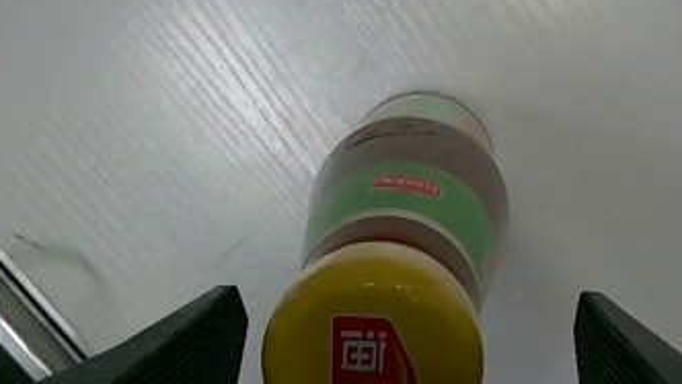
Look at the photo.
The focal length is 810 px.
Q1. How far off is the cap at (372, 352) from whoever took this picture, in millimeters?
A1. 119

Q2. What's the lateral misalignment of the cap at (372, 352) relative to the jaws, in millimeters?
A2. left 3

